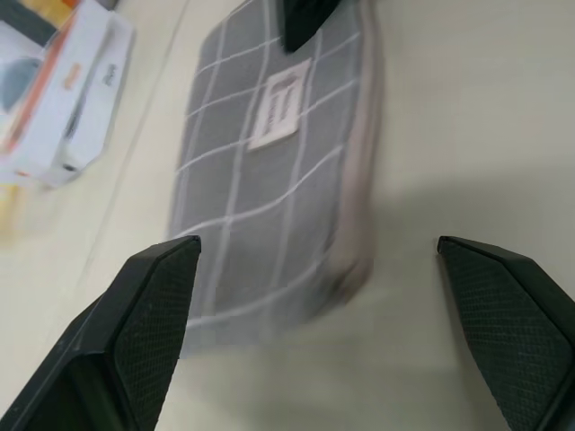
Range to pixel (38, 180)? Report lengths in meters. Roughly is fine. roughly 0.34 m
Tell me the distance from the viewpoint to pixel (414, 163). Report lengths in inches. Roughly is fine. roughly 4 in
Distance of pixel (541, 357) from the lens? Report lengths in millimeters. roughly 62 mm
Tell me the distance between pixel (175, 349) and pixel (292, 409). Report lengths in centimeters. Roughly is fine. roughly 4 cm
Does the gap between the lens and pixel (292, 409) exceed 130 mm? nope
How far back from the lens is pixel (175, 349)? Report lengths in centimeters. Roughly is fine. roughly 8 cm
